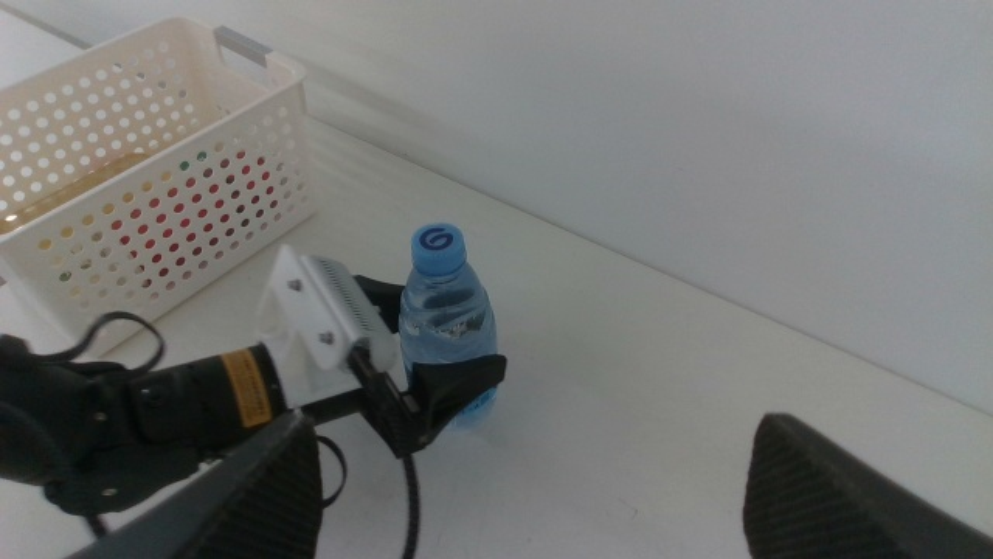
Question: The distance from the gripper fingertips to the bottle at 446,312 is what? A rough figure will do.
Answer: ~307mm

